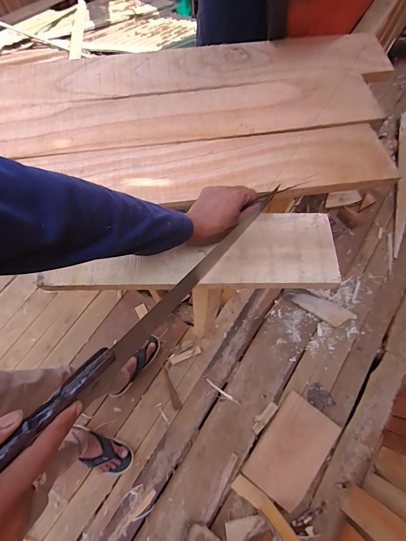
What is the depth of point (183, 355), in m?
1.121
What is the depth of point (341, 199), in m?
1.333
